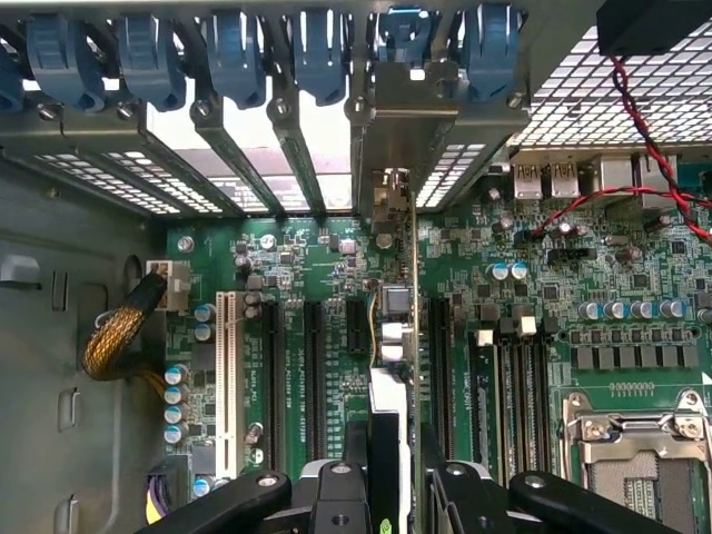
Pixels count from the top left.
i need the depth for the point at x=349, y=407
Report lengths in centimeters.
21.6 cm.
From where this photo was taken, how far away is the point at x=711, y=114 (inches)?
6.2 in.
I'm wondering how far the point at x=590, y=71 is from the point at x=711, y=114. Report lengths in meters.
0.068 m.
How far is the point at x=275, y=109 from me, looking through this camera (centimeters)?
11.4 cm.
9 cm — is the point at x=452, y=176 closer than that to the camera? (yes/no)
No.
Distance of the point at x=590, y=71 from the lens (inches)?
5.0 in.
